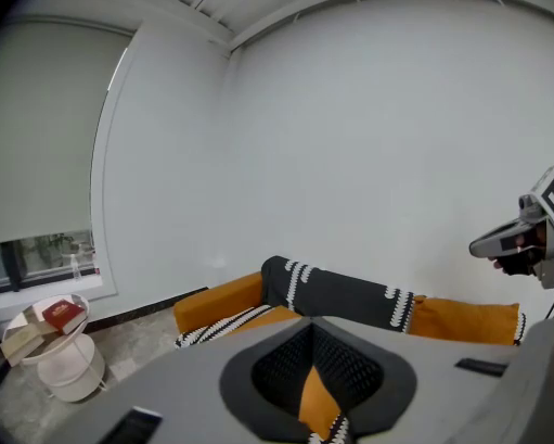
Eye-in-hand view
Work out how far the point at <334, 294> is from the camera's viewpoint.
76.4 cm
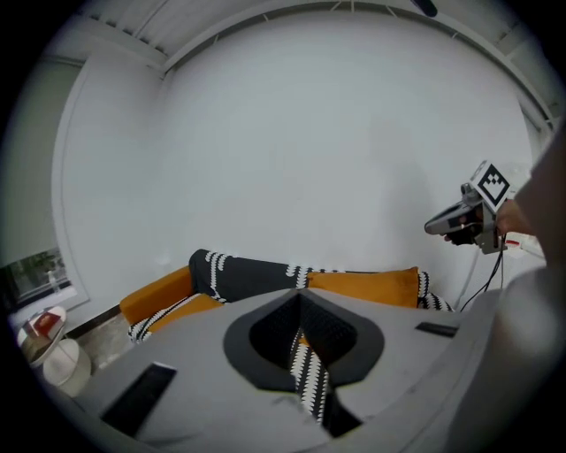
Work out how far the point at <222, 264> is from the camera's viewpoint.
79.3 cm
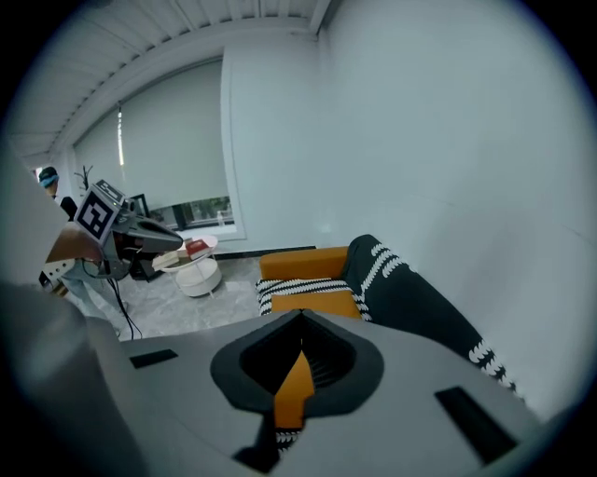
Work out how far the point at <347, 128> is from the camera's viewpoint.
84.1 cm
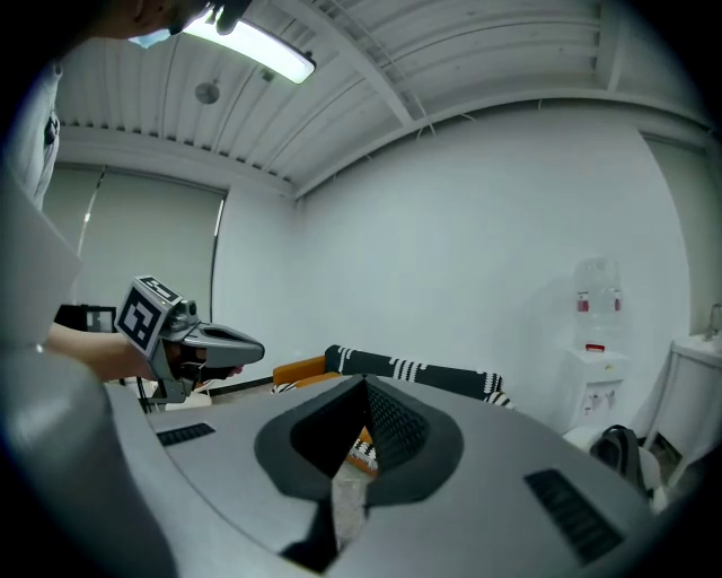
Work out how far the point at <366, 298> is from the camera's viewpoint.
154.4 cm
